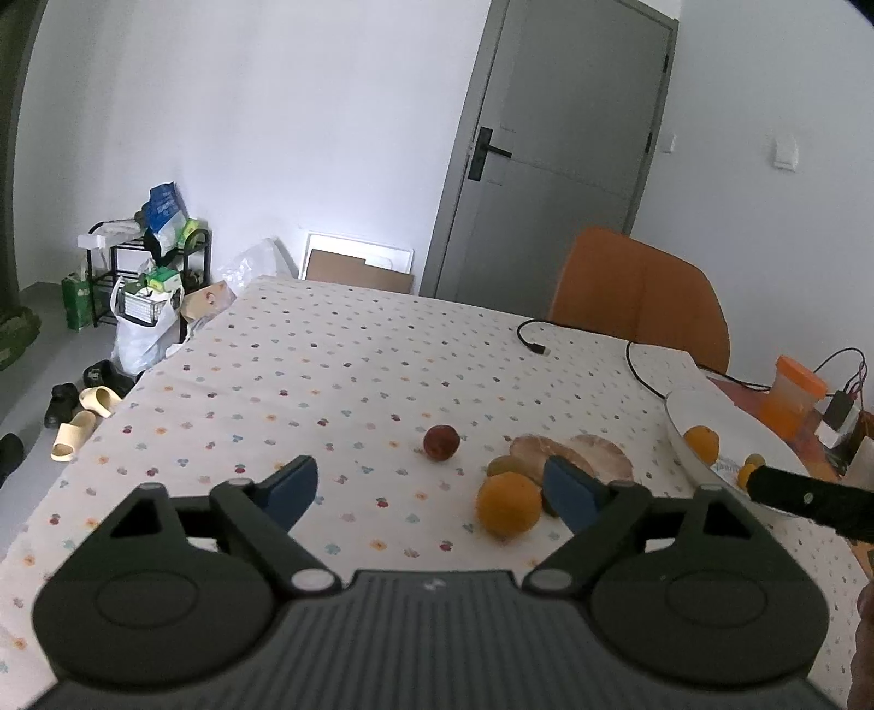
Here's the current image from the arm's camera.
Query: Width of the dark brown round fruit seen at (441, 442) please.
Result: 2.5 centimetres.
